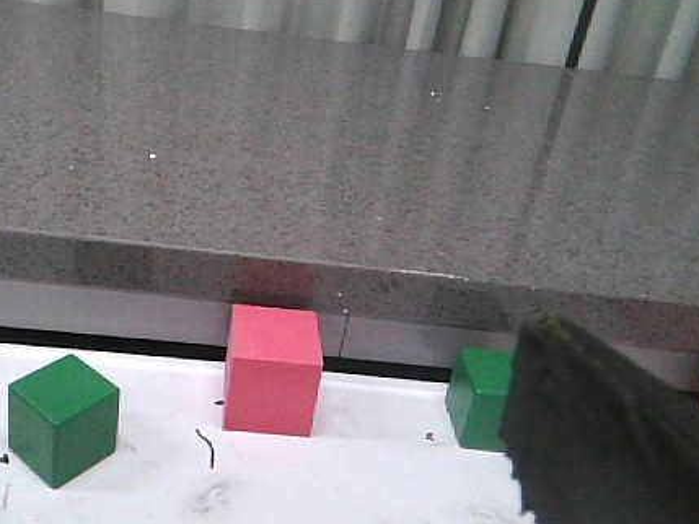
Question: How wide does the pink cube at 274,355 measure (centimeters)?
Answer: 5.9 centimeters

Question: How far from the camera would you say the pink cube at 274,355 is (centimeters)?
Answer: 51.1 centimeters

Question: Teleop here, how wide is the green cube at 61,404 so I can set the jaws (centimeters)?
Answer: 7.3 centimeters

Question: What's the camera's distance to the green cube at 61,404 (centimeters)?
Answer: 46.5 centimeters

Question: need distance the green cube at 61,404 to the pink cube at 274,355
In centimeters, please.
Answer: 13.5 centimeters

